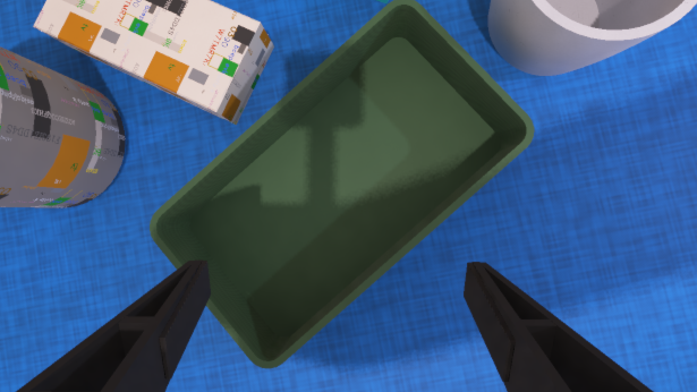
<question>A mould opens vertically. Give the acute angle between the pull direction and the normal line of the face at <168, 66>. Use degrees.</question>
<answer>0</answer>
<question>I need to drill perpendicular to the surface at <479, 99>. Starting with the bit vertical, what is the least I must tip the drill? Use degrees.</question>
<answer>90</answer>
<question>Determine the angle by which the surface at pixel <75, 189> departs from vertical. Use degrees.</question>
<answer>0</answer>
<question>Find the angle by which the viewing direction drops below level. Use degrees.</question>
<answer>87</answer>
